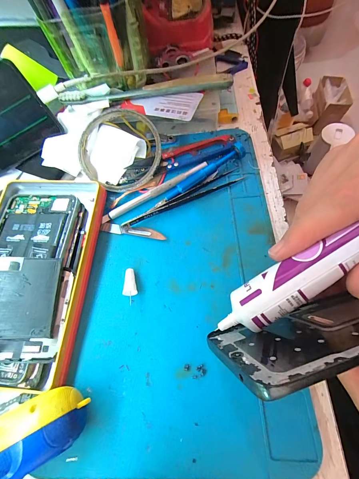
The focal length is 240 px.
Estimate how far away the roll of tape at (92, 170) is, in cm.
23.9
